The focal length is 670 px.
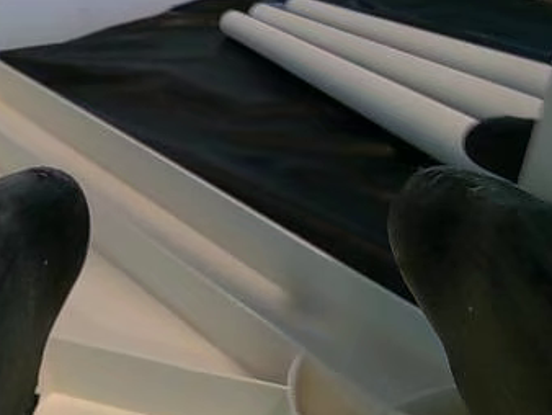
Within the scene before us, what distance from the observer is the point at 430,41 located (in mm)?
554

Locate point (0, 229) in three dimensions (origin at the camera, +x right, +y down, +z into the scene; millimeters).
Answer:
(-31, 3, 73)

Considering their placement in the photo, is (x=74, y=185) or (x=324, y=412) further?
(x=324, y=412)

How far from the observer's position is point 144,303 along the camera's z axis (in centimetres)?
32.7

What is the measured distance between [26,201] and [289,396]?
0.673 ft

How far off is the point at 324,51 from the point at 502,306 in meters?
0.51

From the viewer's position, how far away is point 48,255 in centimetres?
8.5

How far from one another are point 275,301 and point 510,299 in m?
0.25

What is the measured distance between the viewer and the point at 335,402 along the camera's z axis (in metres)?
0.27

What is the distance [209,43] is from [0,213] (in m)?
0.61

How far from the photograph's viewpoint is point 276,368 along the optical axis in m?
0.29

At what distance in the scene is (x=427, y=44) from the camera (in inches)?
21.73

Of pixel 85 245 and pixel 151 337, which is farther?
pixel 151 337

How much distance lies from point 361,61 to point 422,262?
478 millimetres

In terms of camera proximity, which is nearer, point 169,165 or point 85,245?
point 85,245

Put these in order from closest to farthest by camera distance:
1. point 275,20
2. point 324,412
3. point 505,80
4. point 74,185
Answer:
point 74,185 → point 324,412 → point 505,80 → point 275,20

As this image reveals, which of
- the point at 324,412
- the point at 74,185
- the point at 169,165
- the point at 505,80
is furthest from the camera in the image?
the point at 505,80

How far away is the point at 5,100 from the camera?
0.46 m

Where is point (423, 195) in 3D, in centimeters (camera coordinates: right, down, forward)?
(2.1, -0.2, 9.9)

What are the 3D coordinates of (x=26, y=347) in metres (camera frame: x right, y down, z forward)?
(-0.030, 0.017, 0.078)

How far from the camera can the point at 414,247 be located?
0.10 m

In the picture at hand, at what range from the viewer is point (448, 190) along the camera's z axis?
0.09 metres
